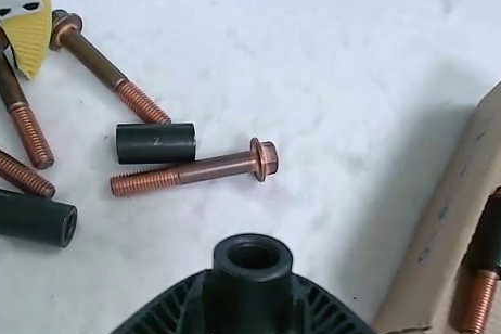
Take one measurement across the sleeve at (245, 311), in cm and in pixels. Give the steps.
Real span ≈ 2.2 cm
Endpoints: (206, 311), (293, 311)
Apparent span = 293 - 206 = 87 px
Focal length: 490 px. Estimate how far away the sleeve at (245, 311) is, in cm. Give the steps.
Depth = focal length × real span / apparent span = 490 × 2.2 / 87 = 12.4 cm
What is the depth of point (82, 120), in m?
0.218
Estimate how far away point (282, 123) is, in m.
0.235
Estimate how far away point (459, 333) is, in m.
0.211
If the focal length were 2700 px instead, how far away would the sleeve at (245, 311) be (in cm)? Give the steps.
Depth = focal length × real span / apparent span = 2700 × 2.2 / 87 = 68.3 cm
